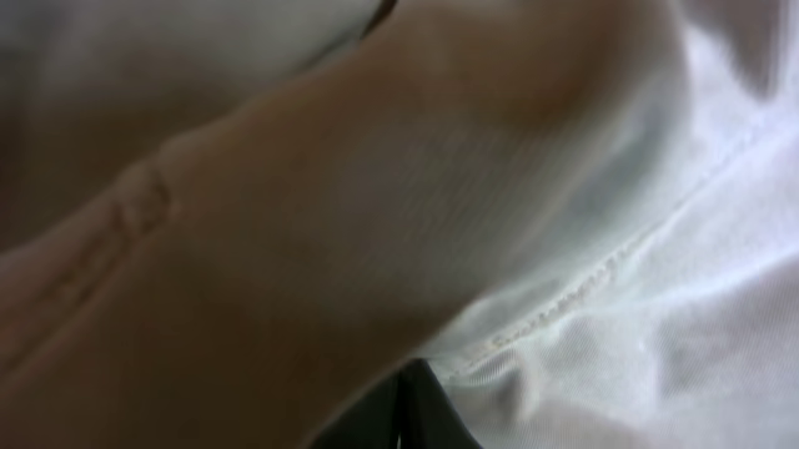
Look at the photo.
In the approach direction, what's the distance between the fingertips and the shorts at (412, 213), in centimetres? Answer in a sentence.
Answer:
For the fingertips to be even with the shorts at (412, 213), the arm must advance 2.7 centimetres.
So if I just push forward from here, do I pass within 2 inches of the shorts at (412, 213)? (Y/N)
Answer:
Y
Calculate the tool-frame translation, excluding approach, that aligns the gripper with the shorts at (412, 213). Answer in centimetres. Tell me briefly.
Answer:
The gripper should go 0.4 centimetres right and 2.8 centimetres up.
